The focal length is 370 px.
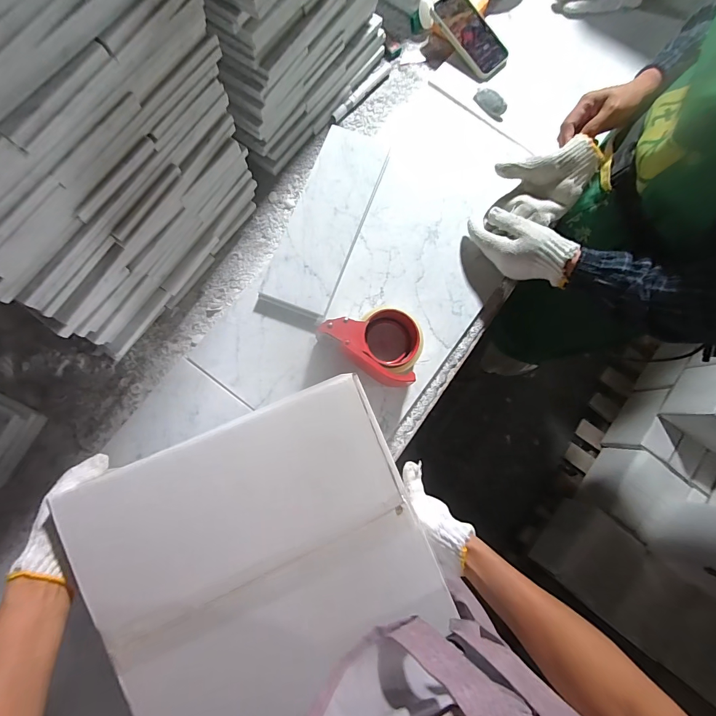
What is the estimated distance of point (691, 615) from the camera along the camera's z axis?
101.4 cm

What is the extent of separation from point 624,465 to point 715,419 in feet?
0.851

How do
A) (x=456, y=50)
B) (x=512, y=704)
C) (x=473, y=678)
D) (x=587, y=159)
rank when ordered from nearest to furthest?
(x=512, y=704)
(x=473, y=678)
(x=587, y=159)
(x=456, y=50)

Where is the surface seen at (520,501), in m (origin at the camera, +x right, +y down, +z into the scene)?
(0.556, 0.491, 1.255)

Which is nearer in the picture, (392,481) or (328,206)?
(392,481)

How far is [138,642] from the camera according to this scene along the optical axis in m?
0.364

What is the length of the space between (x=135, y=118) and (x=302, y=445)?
36.6 cm

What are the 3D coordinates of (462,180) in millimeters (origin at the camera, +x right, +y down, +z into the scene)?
(174, -296, 613)

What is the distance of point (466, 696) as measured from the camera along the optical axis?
0.225 metres

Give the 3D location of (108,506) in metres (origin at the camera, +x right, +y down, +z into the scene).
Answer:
(-0.253, 0.151, 0.373)

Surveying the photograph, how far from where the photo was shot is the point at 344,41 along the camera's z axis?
576 mm

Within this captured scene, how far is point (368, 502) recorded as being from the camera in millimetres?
411

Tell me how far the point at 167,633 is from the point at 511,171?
2.330ft

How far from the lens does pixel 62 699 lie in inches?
17.93

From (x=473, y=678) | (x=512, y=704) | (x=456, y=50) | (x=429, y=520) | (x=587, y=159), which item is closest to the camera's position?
(x=512, y=704)

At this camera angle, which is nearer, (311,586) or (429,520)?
(311,586)

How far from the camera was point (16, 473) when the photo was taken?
1.672 ft

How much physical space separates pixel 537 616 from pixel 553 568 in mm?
1104

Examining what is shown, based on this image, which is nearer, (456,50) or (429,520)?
(429,520)

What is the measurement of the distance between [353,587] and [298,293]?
38.0cm

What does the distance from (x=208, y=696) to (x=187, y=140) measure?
58.9 cm

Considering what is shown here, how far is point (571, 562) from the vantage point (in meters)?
1.228

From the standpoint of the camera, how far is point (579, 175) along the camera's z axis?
53.4 centimetres
